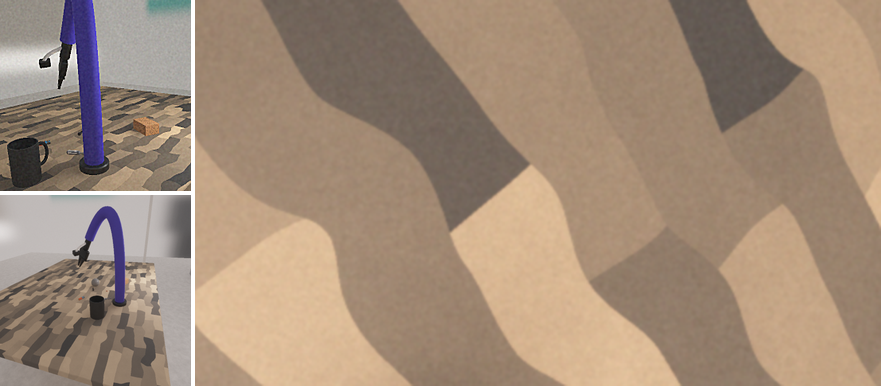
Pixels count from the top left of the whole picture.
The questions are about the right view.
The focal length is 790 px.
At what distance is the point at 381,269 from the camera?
0.287m

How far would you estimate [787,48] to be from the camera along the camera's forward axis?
1.155 feet

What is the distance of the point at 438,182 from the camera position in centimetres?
29.4

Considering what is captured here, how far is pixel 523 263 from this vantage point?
308 millimetres

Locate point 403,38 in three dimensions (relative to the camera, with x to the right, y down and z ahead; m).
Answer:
(-0.048, -0.055, 0.287)

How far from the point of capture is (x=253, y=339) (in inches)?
10.67

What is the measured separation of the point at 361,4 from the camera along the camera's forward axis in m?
0.280

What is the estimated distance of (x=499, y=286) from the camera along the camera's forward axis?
305mm

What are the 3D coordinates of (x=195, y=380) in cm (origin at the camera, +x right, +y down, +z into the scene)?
(-11.6, 6.3, 26.4)

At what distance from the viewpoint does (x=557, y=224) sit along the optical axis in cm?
31.3

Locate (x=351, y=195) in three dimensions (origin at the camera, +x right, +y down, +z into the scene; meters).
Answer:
(-0.067, 0.001, 0.282)

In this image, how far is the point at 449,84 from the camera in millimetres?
294
